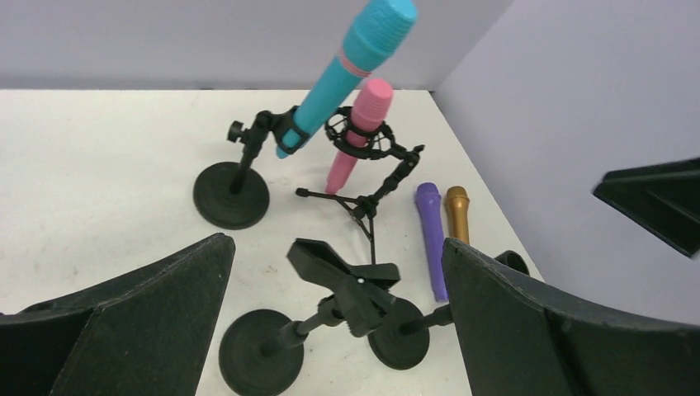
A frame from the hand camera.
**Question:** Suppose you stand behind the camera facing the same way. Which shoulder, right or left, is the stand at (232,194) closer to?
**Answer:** Left.

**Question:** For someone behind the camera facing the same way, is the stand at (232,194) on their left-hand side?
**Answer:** Yes.

